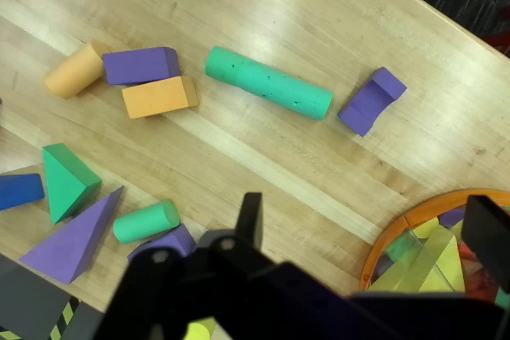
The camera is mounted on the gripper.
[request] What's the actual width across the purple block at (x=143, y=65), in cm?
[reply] 3.9 cm or so.
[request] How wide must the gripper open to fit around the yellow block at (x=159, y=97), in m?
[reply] I'd put it at 0.038 m.
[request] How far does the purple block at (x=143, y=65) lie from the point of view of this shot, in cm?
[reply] Looks like 44.2 cm.
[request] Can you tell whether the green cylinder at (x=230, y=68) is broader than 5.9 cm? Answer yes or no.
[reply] no
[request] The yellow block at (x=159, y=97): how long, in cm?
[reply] Roughly 8.6 cm.
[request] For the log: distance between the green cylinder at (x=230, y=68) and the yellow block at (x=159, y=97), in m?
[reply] That's roughly 0.094 m.
